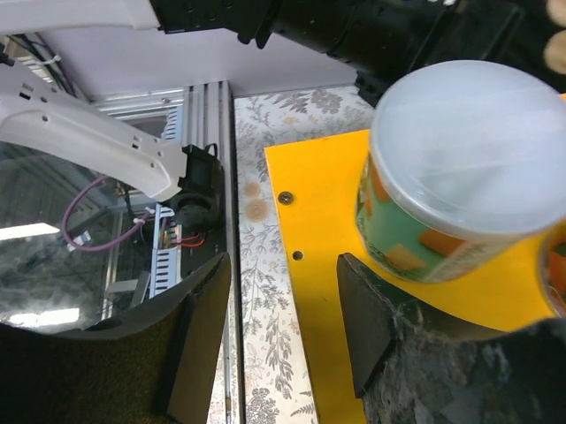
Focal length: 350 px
Which is the closer of the two, the surface at [524, 60] or the surface at [293, 162]? The surface at [293, 162] sits closer.
Say the depth of the surface at [321, 352]. Depth: 14.9 cm.
I'm wondering how far the surface at [321, 352] is from the surface at [153, 34]. 62.9 cm
How much distance separates the camera from the surface at [377, 183]? It's roughly 11.7 cm from the lens.
